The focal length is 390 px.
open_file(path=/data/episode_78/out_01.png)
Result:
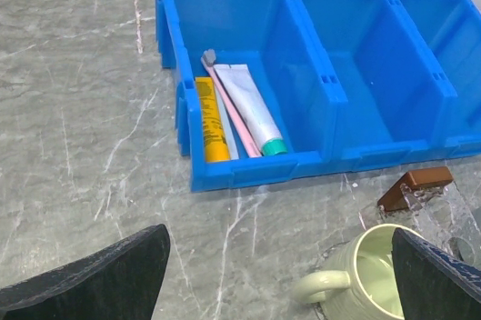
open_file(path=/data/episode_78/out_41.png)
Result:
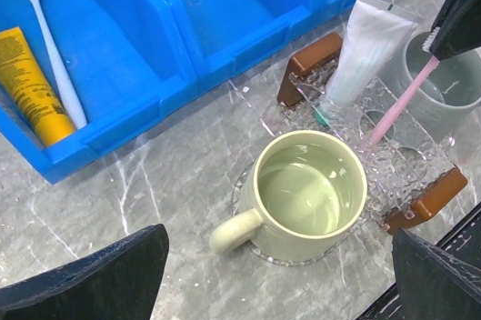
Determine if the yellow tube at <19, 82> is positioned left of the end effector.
yes
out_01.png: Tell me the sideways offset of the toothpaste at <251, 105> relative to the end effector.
left by 49 millimeters
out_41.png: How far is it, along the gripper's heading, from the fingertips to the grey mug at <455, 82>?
about 279 millimeters
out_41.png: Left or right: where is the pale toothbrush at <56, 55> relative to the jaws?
left
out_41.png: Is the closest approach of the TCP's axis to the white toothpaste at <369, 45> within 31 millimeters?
no
